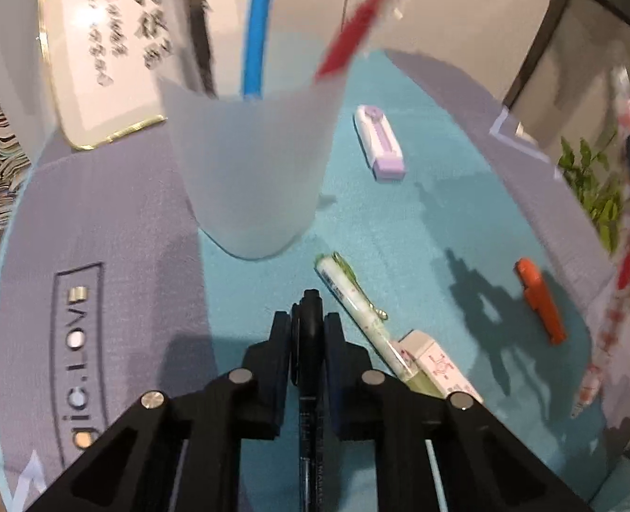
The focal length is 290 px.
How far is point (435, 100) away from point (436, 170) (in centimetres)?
13.3

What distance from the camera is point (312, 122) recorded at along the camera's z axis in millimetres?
90

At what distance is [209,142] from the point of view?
0.082m

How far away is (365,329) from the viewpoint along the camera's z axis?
133 millimetres

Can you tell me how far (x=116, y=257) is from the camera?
137 millimetres

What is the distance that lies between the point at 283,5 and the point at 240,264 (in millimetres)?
514

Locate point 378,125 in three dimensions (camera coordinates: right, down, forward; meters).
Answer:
(0.049, -0.100, 0.202)

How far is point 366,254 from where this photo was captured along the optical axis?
0.523ft

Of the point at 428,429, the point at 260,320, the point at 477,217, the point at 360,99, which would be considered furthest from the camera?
the point at 360,99

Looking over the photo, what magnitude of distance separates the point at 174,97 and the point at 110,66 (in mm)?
169

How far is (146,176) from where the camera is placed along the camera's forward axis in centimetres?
16.7

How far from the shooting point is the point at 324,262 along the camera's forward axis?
14.6 cm

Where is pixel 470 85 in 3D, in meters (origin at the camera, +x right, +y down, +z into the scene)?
(0.235, -0.252, 0.329)

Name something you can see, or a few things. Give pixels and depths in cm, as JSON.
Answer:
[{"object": "blue pen", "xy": [258, 21], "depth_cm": 9.4}, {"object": "frosted cup", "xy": [252, 167], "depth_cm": 9.3}, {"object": "black marker", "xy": [310, 393], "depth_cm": 10.2}, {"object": "red pen", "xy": [351, 36], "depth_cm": 7.3}]

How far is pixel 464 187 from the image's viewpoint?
7.98 inches

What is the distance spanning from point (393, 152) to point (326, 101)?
0.115m

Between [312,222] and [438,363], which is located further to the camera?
[312,222]

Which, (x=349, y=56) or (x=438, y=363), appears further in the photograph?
(x=438, y=363)
